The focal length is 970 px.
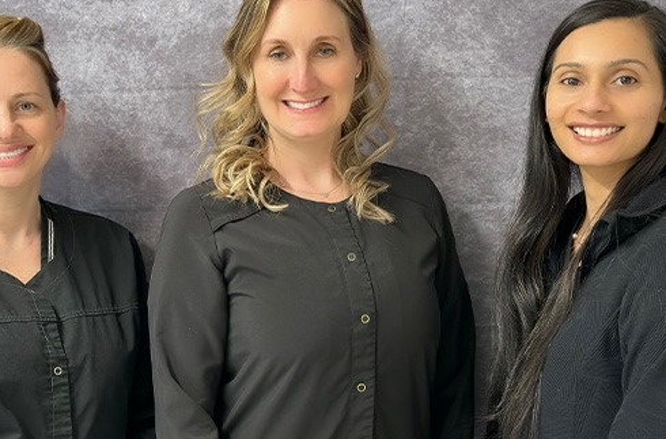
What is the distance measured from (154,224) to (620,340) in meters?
1.50

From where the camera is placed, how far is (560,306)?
6.77 ft

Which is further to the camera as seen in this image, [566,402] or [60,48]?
[60,48]

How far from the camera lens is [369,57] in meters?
2.39

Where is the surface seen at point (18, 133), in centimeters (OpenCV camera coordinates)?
(-78, -21, 239)

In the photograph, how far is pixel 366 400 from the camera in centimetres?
221

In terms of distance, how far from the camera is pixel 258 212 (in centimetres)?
227

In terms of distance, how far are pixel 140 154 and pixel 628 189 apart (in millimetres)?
1454

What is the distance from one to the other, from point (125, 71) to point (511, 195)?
1165 mm

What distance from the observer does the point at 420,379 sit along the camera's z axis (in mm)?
2302

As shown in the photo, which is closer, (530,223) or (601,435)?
(601,435)

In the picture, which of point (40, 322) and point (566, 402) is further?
point (40, 322)

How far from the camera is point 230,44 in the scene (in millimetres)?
2328

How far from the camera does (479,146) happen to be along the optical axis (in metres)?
2.69

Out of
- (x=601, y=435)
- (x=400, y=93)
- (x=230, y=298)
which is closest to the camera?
(x=601, y=435)

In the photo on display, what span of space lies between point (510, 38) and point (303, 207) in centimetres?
79

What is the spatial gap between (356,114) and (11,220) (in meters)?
0.93

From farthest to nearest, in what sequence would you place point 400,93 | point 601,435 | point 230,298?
point 400,93 > point 230,298 > point 601,435

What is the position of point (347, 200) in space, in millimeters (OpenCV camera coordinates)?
(34, -46, 2338)

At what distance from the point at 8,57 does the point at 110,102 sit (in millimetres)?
464

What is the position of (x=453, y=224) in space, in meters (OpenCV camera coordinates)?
(0.34, 0.02, 2.74)

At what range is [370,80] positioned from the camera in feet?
7.94

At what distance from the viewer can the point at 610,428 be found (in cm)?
184
